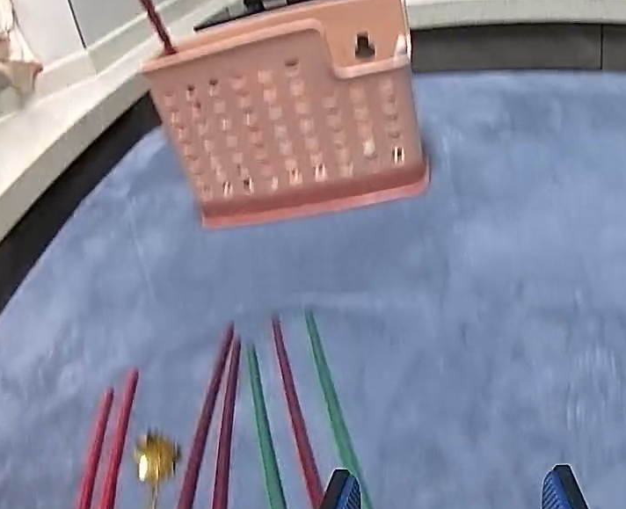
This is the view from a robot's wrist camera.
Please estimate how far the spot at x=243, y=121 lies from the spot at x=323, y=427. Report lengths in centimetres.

21.9 cm

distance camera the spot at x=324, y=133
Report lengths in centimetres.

37.7 cm

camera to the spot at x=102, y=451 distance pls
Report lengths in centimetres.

29.7 cm

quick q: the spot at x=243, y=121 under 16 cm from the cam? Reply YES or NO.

NO

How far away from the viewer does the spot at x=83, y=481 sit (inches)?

11.2 in

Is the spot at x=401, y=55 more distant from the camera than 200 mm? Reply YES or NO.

YES

